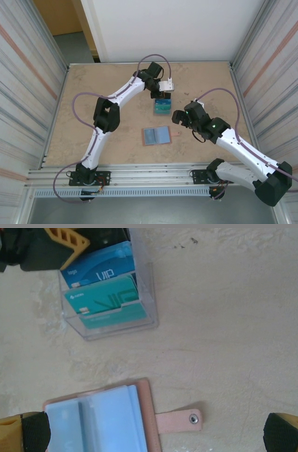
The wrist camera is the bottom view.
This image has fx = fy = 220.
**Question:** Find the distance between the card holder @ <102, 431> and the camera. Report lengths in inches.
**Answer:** The camera is 10.3 in from the card holder @ <102, 431>.

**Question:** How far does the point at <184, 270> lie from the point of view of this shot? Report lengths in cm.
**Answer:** I'd estimate 27.8 cm.

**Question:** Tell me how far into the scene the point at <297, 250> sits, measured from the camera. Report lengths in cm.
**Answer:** Its depth is about 23.5 cm.

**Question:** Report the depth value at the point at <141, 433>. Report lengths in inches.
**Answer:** 9.6 in or so.

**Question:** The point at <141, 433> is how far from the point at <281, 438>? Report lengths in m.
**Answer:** It's about 0.187 m.

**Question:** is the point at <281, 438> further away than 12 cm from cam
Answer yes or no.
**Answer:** no

